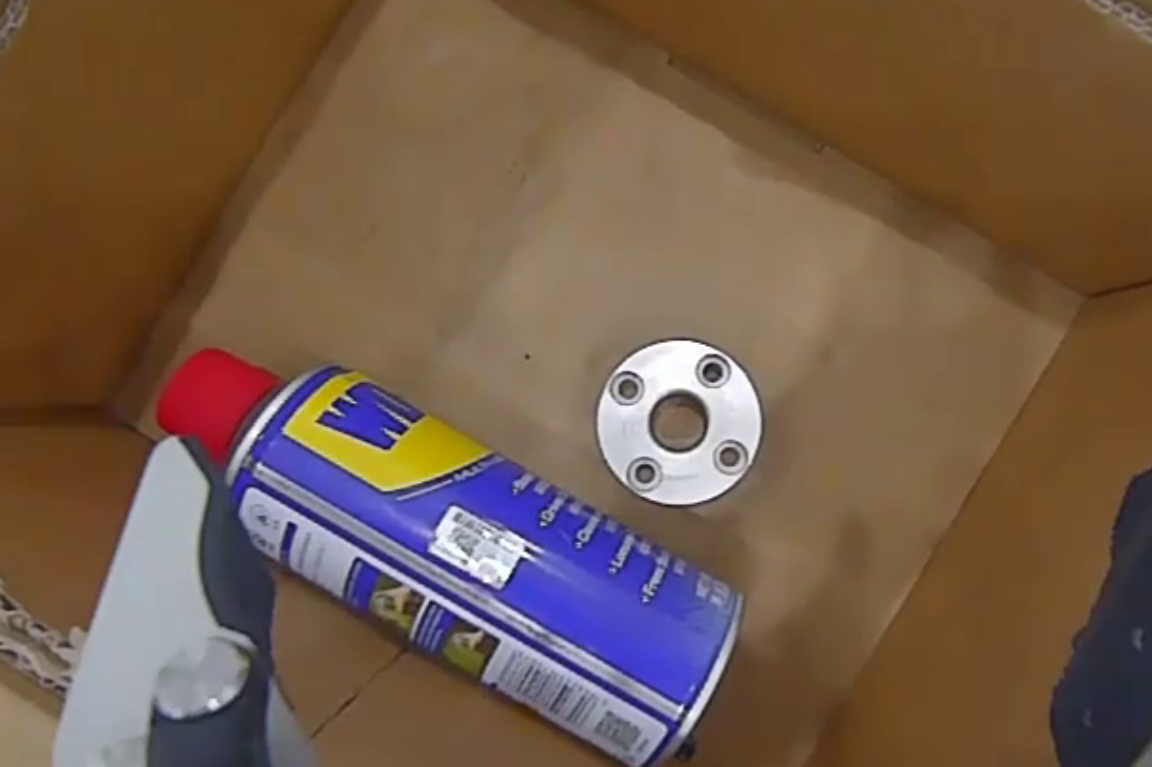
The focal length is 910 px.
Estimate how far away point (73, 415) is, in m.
0.304
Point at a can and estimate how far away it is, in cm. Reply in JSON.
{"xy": [463, 554], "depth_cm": 26.5}
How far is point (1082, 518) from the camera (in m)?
0.246
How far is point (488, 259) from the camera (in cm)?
33.0
